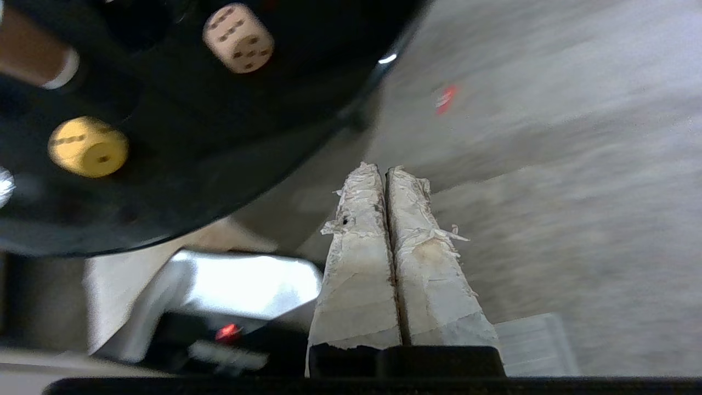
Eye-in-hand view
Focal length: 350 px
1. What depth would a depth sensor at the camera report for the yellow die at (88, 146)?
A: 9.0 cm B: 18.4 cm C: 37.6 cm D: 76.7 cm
C
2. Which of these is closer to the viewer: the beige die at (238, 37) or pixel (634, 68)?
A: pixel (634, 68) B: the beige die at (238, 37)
B
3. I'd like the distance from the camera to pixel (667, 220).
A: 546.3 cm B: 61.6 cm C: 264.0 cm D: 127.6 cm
B
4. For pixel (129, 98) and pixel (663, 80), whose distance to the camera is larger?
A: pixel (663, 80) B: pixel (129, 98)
A
